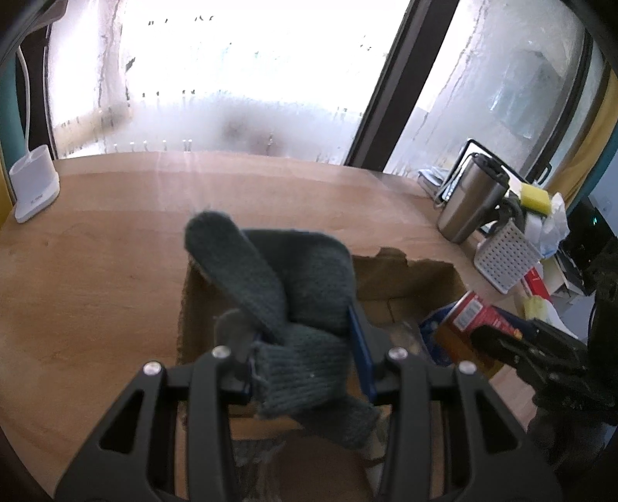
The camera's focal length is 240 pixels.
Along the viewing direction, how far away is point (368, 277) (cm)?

Somewhere near 21.5 centimetres.

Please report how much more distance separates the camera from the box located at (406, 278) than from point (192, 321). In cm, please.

8.6 centimetres behind.

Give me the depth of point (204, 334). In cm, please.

Approximately 17.5 centimetres.

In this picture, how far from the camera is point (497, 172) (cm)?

The camera is 29.2 centimetres from point (497, 172).

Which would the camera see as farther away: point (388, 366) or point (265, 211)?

Probably point (265, 211).

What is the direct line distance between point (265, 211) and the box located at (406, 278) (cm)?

~19.7 centimetres

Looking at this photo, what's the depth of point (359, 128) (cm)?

The depth is 47.9 centimetres.

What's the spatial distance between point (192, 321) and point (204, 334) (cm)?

Close to 3.7 centimetres.

